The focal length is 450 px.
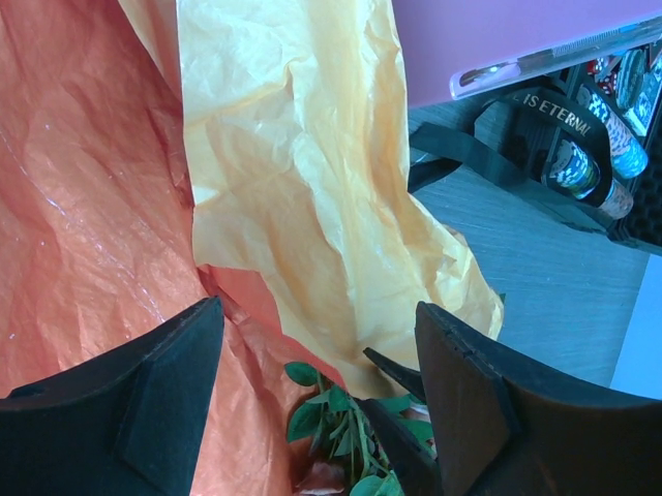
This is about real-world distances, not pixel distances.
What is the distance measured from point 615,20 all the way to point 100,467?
272 mm

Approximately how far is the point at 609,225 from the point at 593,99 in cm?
19.0

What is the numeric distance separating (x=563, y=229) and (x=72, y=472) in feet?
2.021

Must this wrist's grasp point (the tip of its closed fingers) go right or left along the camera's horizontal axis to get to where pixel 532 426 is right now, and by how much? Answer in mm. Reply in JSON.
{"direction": "right", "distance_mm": 35}

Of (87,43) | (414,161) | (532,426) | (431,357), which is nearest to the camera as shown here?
(532,426)

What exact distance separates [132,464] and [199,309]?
0.052m

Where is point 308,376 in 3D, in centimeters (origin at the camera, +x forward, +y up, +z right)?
(34.6, -10.0, -1.7)

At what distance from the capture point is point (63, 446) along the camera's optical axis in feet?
0.188

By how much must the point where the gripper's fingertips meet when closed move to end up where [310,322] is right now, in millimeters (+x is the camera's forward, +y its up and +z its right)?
(141, -30, -8)

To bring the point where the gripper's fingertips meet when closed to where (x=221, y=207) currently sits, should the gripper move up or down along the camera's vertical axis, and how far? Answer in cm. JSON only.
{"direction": "up", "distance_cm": 4.1}

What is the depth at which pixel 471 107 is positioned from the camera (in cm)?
40.6

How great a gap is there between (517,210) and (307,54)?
0.351m

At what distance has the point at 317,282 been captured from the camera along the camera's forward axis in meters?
0.277

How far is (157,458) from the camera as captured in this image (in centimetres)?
8.9

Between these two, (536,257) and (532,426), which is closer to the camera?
(532,426)

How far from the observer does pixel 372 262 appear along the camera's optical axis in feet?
0.990

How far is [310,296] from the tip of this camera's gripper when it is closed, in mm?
132

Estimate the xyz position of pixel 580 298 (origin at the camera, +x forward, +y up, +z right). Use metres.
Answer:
(0.663, -0.074, 0.370)

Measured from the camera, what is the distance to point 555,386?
0.074 m

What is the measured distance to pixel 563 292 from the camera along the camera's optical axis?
61.7 cm

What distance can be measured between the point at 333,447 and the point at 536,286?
34.9cm

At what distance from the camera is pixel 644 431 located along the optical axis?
0.153ft

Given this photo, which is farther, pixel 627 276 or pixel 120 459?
pixel 627 276

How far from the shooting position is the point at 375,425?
0.264 m

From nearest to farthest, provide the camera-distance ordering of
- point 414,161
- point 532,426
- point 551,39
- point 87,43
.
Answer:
point 532,426
point 87,43
point 551,39
point 414,161

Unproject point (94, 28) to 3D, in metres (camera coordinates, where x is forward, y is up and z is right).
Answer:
(0.216, 0.108, -0.116)

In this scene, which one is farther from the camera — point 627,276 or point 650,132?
point 627,276
